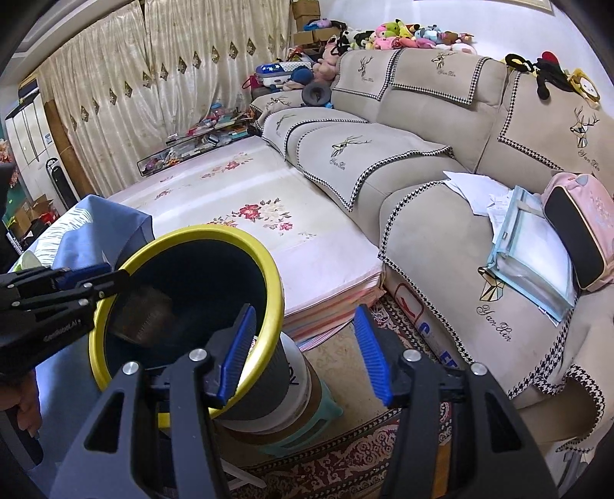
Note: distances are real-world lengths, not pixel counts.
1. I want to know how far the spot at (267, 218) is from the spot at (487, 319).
96.1 centimeters
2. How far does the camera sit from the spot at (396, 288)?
80.4 centimeters
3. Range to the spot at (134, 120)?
181.1 centimeters
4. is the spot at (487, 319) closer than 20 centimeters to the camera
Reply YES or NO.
NO
